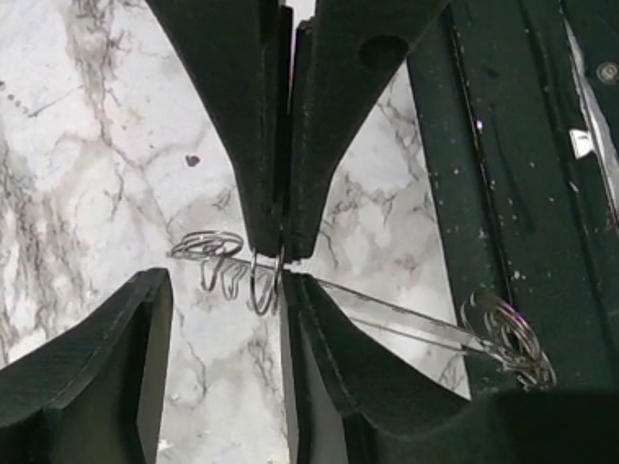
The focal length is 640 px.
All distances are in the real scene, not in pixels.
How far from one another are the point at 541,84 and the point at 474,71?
0.038 meters

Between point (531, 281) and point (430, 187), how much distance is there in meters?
0.075

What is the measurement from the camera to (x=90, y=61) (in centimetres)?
41.8

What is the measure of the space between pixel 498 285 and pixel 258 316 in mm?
136

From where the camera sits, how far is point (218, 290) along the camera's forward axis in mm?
380

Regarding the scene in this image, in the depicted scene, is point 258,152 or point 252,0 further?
point 258,152

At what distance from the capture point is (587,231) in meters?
0.360

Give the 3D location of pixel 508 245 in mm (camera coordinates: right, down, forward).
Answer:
(109, 7, 365)

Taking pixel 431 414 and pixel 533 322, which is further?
pixel 533 322

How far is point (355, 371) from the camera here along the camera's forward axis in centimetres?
9.1

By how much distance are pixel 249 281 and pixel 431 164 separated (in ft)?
0.419

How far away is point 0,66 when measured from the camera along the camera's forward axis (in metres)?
0.428

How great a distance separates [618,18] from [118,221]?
317mm

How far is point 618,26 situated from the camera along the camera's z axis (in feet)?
1.217

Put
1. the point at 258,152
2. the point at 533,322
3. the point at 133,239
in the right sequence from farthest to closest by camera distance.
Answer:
the point at 133,239, the point at 533,322, the point at 258,152

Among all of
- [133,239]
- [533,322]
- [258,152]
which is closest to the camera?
[258,152]

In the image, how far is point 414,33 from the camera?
9.5cm

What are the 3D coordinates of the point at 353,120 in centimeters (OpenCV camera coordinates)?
(0.8, -2.1, 11.8)

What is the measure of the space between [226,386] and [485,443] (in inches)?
13.68

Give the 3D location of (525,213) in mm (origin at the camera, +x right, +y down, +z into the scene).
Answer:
(119, -11, 366)

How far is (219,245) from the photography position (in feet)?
1.261

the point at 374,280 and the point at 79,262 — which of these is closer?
the point at 374,280

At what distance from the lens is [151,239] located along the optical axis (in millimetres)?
391
